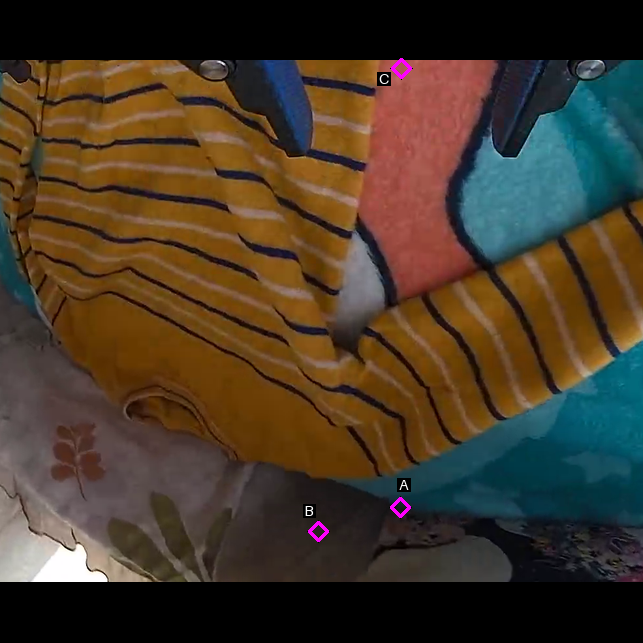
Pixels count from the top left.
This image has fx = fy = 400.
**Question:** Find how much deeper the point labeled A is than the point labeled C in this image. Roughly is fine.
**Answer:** About 19 centimeters

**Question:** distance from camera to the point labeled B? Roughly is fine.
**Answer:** About 38 centimeters

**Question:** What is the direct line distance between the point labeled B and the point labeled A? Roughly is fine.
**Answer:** About 9 centimeters

